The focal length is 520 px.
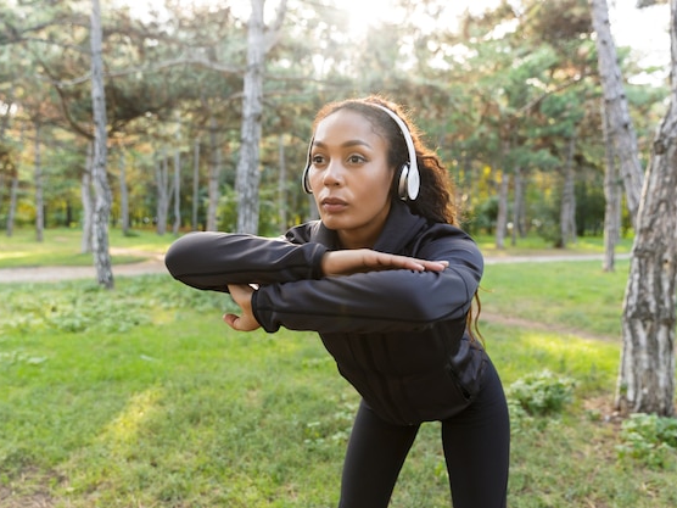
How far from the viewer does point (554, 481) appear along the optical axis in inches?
147

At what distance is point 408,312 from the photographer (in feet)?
4.68

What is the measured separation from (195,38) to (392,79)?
4.78m

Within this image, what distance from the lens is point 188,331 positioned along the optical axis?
7.99 m

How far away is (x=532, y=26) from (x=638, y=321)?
7773 mm

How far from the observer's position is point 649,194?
4.59m

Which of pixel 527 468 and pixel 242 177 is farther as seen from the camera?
pixel 242 177

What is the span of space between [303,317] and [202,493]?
2.67 meters

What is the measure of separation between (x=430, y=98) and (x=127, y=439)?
10.6m

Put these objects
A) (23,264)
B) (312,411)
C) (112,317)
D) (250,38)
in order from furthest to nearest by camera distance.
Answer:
(23,264) > (250,38) > (112,317) > (312,411)

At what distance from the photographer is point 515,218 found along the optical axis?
30044 millimetres

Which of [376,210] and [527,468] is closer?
[376,210]

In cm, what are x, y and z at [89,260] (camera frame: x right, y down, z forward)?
(-906, 22, 1905)

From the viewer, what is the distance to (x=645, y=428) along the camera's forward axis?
4.37m

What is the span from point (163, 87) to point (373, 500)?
1459cm

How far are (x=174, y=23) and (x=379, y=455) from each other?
40.3 ft

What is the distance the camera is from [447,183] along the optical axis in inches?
83.3

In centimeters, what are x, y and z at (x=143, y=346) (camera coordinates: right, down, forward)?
(-264, 125, 707)

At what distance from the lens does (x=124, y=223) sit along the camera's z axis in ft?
115

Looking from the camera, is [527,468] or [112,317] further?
[112,317]

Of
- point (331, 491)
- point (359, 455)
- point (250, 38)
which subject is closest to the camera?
point (359, 455)

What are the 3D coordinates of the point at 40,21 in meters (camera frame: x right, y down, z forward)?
(-6.95, -5.43, 12.25)

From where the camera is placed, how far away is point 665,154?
14.6 feet
